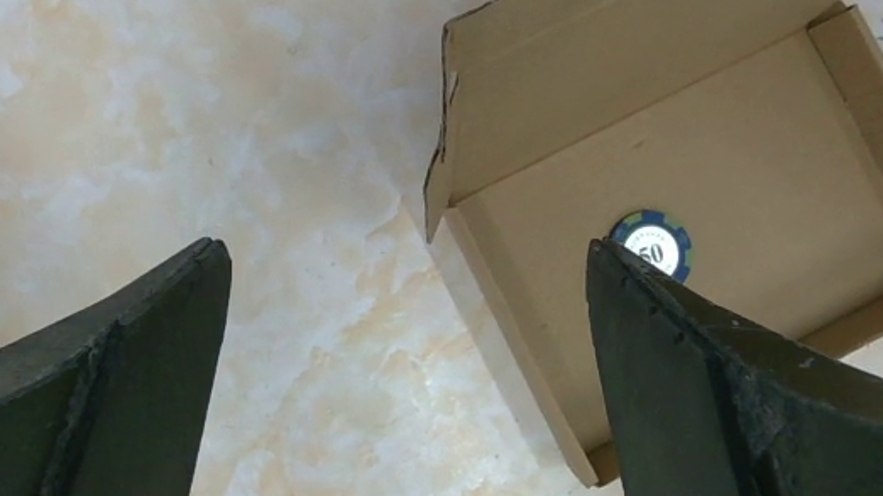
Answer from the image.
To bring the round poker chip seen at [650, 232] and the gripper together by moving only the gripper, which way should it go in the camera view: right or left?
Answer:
Right
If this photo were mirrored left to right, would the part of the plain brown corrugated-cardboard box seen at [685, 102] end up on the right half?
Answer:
No
